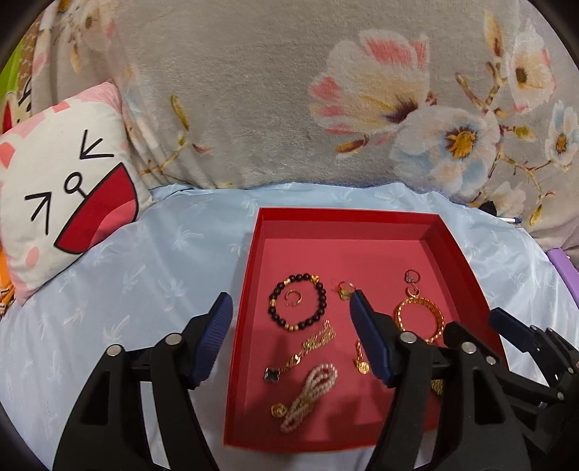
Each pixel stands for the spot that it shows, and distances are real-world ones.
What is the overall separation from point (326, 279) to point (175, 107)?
35.9 cm

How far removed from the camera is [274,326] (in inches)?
7.87

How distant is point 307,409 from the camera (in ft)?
0.435

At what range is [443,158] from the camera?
0.301 metres

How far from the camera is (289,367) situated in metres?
0.170

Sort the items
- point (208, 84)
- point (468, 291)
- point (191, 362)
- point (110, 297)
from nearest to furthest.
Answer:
point (191, 362) → point (468, 291) → point (110, 297) → point (208, 84)

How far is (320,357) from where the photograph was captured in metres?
0.177

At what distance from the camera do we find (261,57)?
0.234 meters

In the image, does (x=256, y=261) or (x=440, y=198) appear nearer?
(x=256, y=261)

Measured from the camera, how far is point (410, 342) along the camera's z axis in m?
0.067

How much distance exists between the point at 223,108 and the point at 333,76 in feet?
0.568

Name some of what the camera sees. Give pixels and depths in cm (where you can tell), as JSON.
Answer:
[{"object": "gold chain", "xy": [308, 346]}, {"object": "pendant chain", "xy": [360, 362]}, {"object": "red tray", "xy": [347, 216], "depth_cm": 26.5}, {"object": "small open ring", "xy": [292, 297]}, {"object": "pearl strand", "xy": [312, 391]}]

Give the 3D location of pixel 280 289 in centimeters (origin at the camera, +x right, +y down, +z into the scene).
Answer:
(-1.0, 5.7, 22.9)

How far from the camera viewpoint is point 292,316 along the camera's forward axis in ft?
0.681

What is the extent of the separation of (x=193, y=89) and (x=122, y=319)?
0.341 metres

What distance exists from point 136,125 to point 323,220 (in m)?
0.415

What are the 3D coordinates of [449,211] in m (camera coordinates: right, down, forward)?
(0.273, -0.041, 0.308)

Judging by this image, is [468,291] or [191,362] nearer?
[191,362]
